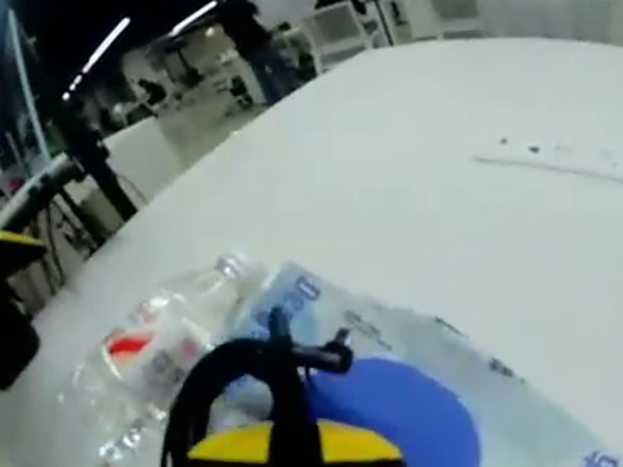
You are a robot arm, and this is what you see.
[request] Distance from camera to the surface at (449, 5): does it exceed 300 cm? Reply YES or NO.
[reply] NO
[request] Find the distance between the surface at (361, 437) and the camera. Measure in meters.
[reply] Maybe 0.096 m.
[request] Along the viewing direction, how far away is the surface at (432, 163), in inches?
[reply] That's 12.1 in.
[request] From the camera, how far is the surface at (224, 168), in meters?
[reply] Approximately 0.499 m.
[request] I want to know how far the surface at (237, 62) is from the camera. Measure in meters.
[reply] Looks like 4.036 m.
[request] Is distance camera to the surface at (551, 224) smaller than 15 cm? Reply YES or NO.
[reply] NO
